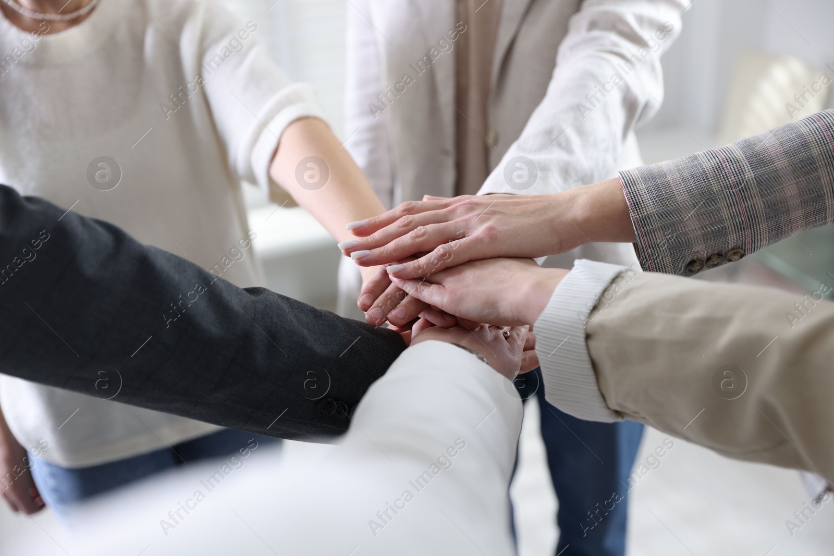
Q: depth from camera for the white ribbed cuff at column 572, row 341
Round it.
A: About 51 cm from the camera.
